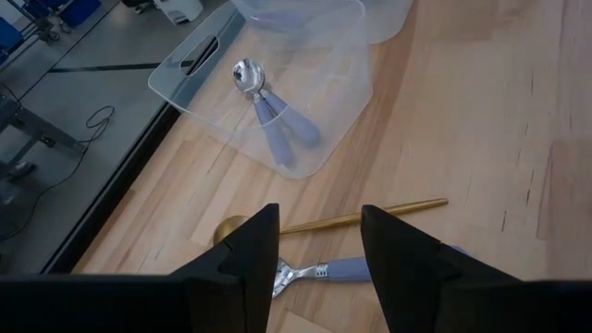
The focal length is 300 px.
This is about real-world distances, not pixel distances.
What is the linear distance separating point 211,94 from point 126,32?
3785mm

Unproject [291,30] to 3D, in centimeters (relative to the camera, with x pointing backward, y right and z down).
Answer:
(-36.5, -0.7, -16.9)

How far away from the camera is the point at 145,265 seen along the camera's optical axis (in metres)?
0.278

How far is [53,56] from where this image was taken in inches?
150.04

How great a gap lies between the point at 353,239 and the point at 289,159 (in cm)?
9.9

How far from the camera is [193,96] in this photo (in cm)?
40.5

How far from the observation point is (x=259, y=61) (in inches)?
15.48

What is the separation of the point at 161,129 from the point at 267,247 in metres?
0.354

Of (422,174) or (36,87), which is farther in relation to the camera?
(36,87)

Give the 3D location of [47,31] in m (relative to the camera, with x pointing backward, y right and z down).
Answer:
(-3.871, -3.268, -1.792)

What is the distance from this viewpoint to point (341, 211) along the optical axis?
0.761 ft

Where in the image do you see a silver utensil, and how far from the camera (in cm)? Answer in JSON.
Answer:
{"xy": [314, 271], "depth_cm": 20.6}

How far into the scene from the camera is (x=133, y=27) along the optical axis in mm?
3370

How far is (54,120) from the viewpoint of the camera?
277.1cm

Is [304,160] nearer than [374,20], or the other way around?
[304,160]

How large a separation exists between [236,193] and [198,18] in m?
3.040

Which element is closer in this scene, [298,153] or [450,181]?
[450,181]

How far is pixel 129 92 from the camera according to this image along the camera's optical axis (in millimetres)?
2486

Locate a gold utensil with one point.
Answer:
(355, 217)
